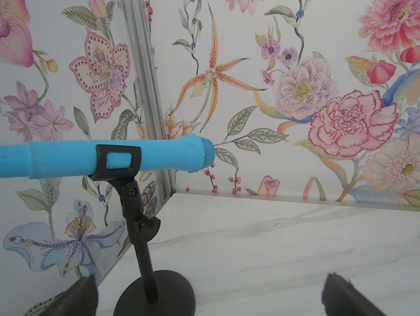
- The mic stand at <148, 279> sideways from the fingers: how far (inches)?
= left by 3.2
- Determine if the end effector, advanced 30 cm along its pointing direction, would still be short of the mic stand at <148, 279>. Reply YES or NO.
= NO
